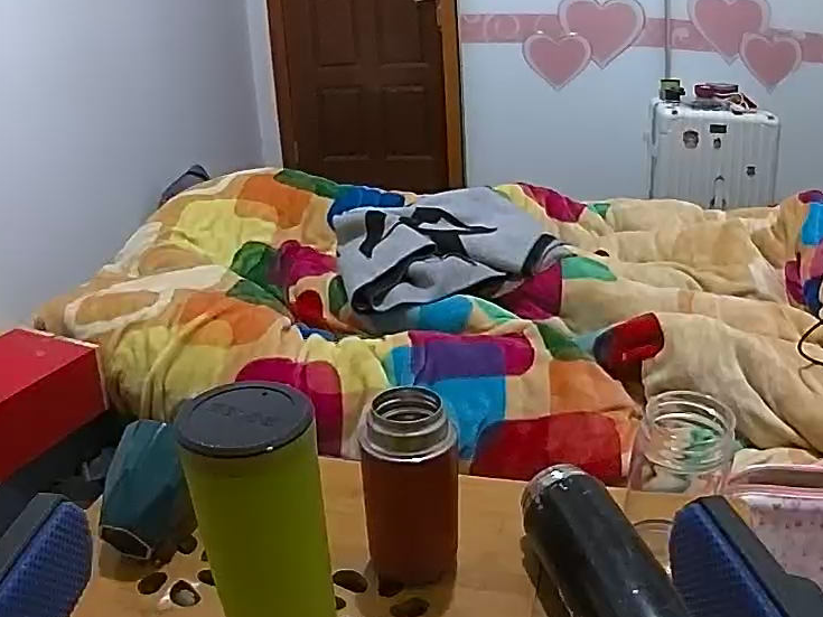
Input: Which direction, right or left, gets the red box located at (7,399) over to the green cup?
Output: right
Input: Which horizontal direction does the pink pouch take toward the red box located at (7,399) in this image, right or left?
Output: left
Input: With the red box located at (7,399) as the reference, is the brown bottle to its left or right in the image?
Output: right
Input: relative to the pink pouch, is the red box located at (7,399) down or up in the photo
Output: up
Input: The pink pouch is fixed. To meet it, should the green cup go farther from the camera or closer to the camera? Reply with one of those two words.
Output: farther
